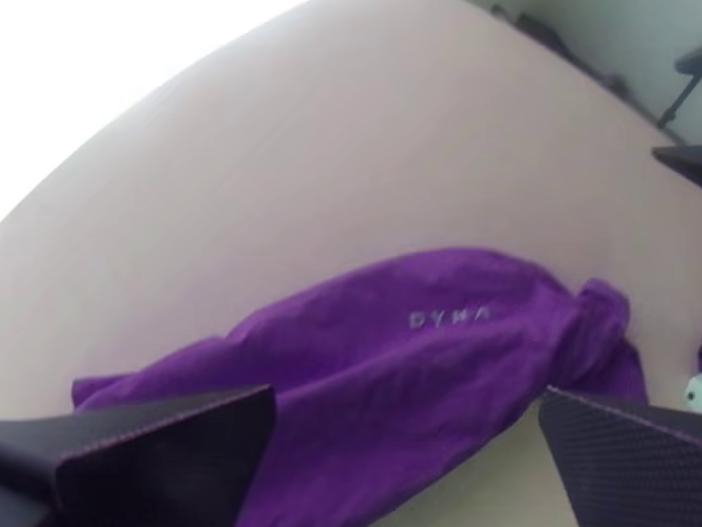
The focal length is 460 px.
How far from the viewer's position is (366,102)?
1.553 feet

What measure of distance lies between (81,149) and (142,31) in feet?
0.94

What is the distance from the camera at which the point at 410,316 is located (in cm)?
33.3

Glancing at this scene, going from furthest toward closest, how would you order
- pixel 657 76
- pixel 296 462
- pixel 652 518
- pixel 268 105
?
pixel 657 76
pixel 268 105
pixel 296 462
pixel 652 518

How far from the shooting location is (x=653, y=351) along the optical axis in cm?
35.9

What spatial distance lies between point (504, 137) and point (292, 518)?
0.41 metres

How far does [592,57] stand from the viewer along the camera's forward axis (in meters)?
1.56

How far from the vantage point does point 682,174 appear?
21.7cm

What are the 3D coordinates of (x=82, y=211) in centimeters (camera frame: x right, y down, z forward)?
(-27.4, -5.4, 40.7)

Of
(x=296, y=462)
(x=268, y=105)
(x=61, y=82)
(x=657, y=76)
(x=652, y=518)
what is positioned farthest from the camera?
(x=657, y=76)

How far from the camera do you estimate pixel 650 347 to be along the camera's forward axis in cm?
36.0

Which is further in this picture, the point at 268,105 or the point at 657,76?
the point at 657,76

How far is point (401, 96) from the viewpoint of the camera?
1.576 ft

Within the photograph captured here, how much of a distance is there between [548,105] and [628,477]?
518mm

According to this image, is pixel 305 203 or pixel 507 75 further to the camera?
pixel 507 75

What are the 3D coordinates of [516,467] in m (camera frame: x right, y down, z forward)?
(0.127, 0.160, 0.316)

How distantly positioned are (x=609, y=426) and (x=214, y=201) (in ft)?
1.30

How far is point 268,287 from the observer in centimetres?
37.8

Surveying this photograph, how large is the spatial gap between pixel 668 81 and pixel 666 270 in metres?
1.45

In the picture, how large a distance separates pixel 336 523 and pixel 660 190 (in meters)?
0.49

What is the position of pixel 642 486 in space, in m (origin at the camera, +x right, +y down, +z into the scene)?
(0.048, 0.037, 0.058)

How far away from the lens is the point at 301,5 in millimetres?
555

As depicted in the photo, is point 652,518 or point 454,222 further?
point 454,222
